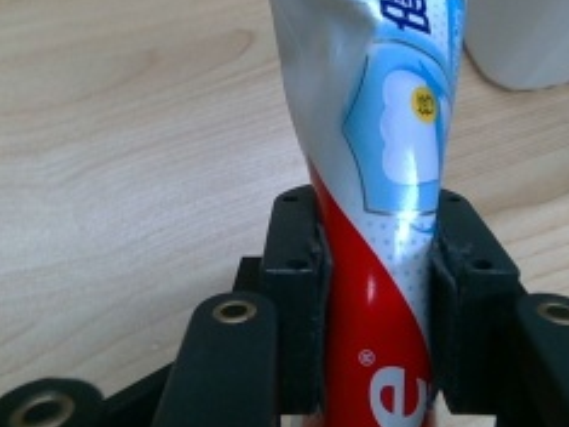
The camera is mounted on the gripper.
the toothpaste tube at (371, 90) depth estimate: 8.1 cm
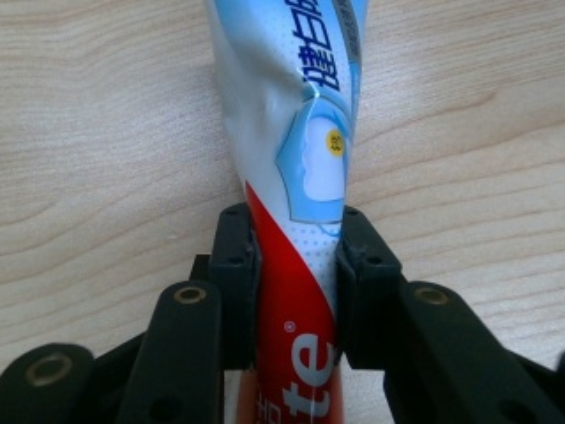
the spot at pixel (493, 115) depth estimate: 14.1 cm
